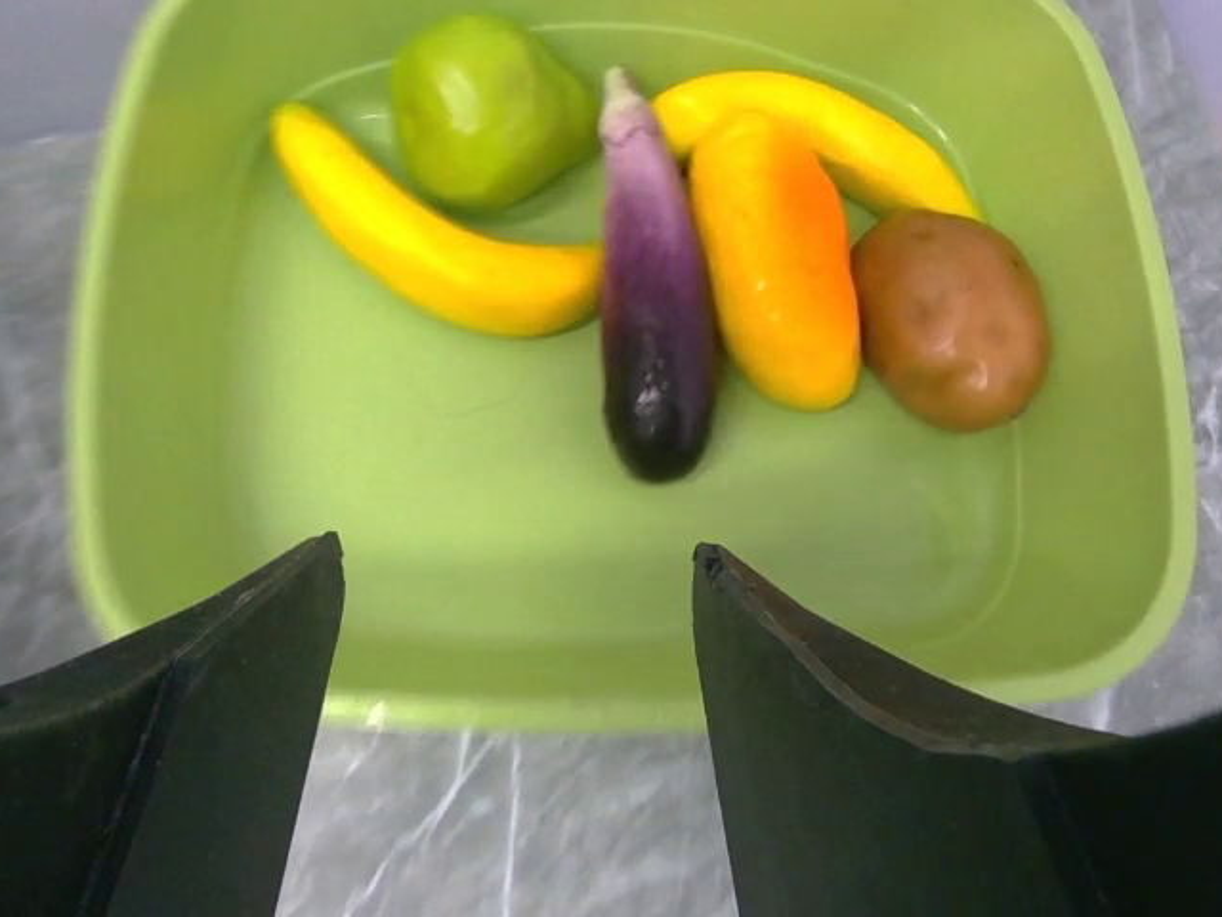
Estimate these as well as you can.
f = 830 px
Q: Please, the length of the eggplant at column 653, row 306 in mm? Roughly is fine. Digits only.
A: 145
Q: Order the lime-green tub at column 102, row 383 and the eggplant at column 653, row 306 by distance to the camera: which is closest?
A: lime-green tub
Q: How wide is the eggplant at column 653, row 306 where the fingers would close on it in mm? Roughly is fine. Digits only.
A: 39
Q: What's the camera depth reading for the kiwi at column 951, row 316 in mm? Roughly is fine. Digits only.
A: 299
